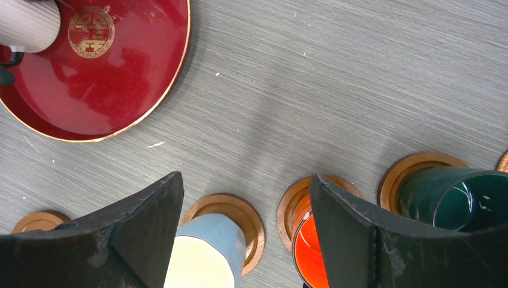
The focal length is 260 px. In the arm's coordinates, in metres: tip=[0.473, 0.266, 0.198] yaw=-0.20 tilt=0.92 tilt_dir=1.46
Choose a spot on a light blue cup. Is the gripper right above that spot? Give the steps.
Light blue cup: pixel (210, 252)
Where the gripper would land: (265, 167)
Gap right in the image ~ -0.038 m
Gap up in the image ~ -0.067 m
Image right, in the arm's axes = (cos(yaw), sin(yaw)) = (cos(-0.20), sin(-0.20)) = (0.980, -0.199)
Image up, in the arm's axes = (-sin(yaw), cos(yaw)) = (0.199, 0.980)
Move = gap right * image right + gap up * image up = -0.038 * (0.980, -0.199) + (-0.067) * (0.199, 0.980) = (-0.051, -0.058) m
Target = tip + move = (0.473, 0.266) + (-0.051, -0.058) = (0.422, 0.208) m
Length of the move = sqrt((-0.051)**2 + (-0.058)**2) = 0.077 m
Lined up (within 0.02 m)? 0.077 >= 0.02, so no
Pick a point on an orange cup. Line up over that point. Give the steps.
Orange cup: pixel (312, 252)
Where the gripper would land: (265, 167)
Gap right in the image ~ 0.047 m
Gap up in the image ~ -0.074 m
Image right, in the arm's axes = (cos(yaw), sin(yaw)) = (cos(-0.20), sin(-0.20)) = (0.980, -0.199)
Image up, in the arm's axes = (-sin(yaw), cos(yaw)) = (0.199, 0.980)
Move = gap right * image right + gap up * image up = 0.047 * (0.980, -0.199) + (-0.074) * (0.199, 0.980) = (0.031, -0.082) m
Target = tip + move = (0.473, 0.266) + (0.031, -0.082) = (0.504, 0.184) m
Length of the move = sqrt(0.031**2 + (-0.082)**2) = 0.088 m
Lined up to begin with (within 0.02 m)? 0.088 >= 0.02, so no
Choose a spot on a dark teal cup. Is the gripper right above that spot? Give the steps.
Dark teal cup: pixel (461, 198)
Where the gripper would land: (265, 167)
Gap right in the image ~ 0.215 m
Gap up in the image ~ -0.035 m
Image right, in the arm's axes = (cos(yaw), sin(yaw)) = (cos(-0.20), sin(-0.20)) = (0.980, -0.199)
Image up, in the arm's axes = (-sin(yaw), cos(yaw)) = (0.199, 0.980)
Move = gap right * image right + gap up * image up = 0.215 * (0.980, -0.199) + (-0.035) * (0.199, 0.980) = (0.204, -0.077) m
Target = tip + move = (0.473, 0.266) + (0.204, -0.077) = (0.677, 0.189) m
Length of the move = sqrt(0.204**2 + (-0.077)**2) = 0.218 m
Lined up (within 0.02 m)? 0.218 >= 0.02, so no
